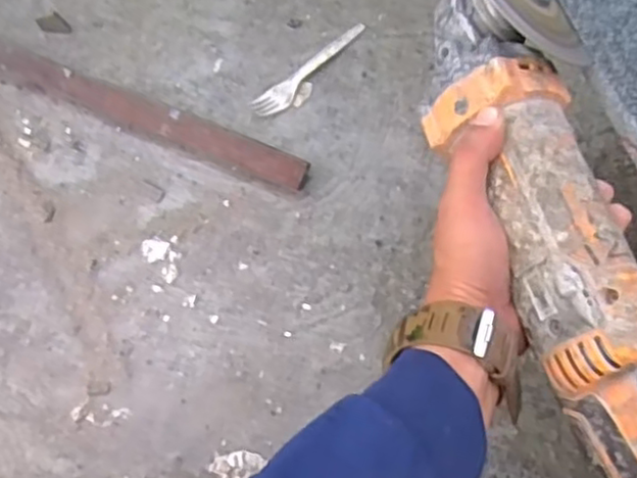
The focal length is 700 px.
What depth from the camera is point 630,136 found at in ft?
1.263

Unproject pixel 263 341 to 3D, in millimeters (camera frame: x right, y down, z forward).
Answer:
(-47, 88, 603)

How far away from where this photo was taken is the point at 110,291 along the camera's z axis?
61.9 centimetres

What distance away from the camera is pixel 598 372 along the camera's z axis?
0.333 meters

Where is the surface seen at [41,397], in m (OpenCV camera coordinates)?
(-0.234, 0.134, 0.589)

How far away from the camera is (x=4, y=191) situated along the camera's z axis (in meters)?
0.651

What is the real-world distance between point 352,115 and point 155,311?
0.258m

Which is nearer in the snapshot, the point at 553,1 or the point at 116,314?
the point at 553,1

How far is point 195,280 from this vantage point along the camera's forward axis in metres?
0.624

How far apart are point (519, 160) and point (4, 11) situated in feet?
1.889

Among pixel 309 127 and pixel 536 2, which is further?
pixel 309 127

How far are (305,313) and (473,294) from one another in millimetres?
272

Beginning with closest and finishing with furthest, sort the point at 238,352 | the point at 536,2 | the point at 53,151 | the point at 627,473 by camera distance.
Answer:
the point at 627,473 → the point at 536,2 → the point at 238,352 → the point at 53,151

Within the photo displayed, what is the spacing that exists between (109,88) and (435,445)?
488 millimetres

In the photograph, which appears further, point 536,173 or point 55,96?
point 55,96

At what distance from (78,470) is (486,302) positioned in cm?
38.5

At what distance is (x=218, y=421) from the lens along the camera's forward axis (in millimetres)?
582

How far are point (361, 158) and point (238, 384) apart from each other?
0.235 m

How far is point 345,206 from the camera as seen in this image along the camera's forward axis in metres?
0.644

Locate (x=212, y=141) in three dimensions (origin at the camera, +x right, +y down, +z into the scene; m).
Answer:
(-0.098, -0.090, 0.646)

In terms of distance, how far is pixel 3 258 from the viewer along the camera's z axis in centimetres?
62.9

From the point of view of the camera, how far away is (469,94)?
15.14 inches

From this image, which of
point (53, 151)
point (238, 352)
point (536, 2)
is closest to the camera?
point (536, 2)
